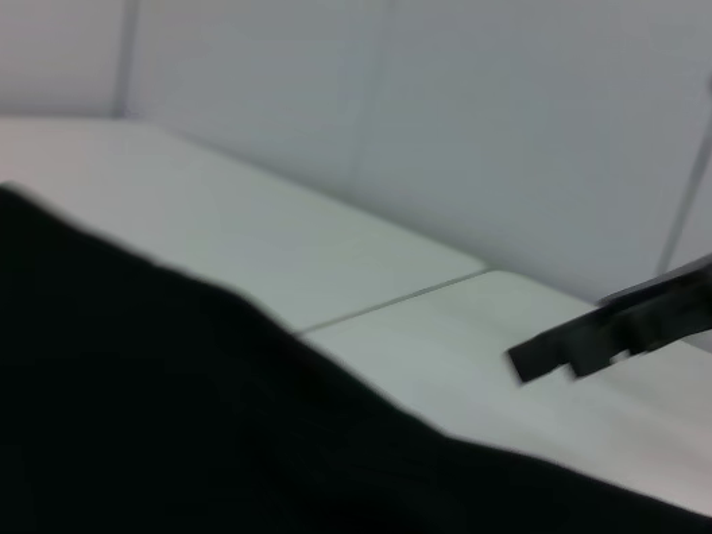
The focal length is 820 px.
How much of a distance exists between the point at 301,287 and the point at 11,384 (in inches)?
11.53

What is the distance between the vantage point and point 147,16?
3.604 feet

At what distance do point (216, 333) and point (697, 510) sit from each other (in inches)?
12.80

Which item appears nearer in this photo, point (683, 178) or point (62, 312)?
point (62, 312)

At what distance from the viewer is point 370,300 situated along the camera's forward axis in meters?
0.714

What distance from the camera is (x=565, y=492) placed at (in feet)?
1.523

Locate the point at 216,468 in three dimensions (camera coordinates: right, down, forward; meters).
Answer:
(-0.070, 0.101, 0.410)

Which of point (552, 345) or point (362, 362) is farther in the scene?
point (362, 362)

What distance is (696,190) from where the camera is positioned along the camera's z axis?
80.9cm

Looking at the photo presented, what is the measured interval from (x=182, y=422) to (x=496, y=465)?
179mm

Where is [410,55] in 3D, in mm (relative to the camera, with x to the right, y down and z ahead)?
(61, -238, 927)

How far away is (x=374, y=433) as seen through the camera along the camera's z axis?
479 mm

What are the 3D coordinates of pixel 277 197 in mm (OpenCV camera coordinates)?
(-91, -81, 946)

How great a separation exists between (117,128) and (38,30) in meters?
0.152

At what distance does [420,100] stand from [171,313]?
468mm

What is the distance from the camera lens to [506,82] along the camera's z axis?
87.9cm

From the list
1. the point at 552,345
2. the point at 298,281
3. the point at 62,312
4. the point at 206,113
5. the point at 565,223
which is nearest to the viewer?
the point at 552,345

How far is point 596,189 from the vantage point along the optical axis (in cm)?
85.6

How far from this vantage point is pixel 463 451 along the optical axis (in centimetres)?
48.4

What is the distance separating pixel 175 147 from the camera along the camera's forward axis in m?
1.050

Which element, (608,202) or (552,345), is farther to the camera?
(608,202)

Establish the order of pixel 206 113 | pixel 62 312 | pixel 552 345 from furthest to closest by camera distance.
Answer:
1. pixel 206 113
2. pixel 62 312
3. pixel 552 345

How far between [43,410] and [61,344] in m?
0.076
